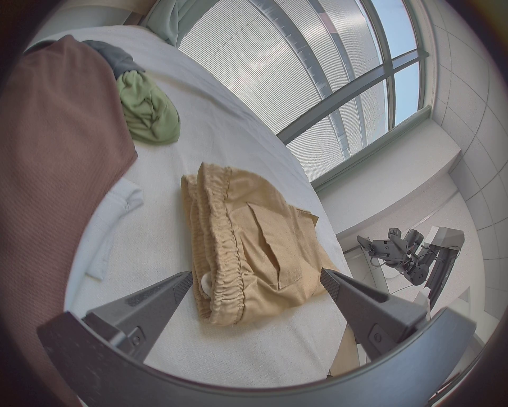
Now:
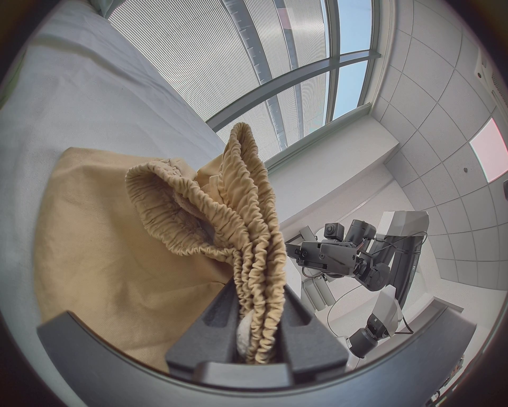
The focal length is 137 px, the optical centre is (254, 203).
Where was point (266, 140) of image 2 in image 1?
[330, 150]
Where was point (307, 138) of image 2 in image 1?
[370, 146]
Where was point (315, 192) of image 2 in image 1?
[378, 203]
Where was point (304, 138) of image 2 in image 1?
[368, 147]
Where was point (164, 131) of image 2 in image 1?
[269, 158]
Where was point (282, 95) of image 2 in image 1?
[344, 107]
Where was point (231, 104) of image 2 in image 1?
[298, 119]
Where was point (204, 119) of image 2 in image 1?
[275, 134]
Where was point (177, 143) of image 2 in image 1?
[276, 166]
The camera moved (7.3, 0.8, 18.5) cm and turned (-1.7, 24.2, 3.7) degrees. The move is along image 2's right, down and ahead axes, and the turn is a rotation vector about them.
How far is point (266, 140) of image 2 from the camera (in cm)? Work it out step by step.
Match in image 1: (330, 150)
Lens distortion: too large to triangulate
Estimated depth ≈ 166.5 cm
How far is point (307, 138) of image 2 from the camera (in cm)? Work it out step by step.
Match in image 1: (370, 146)
Lens distortion: too large to triangulate
Estimated depth ≈ 182.0 cm
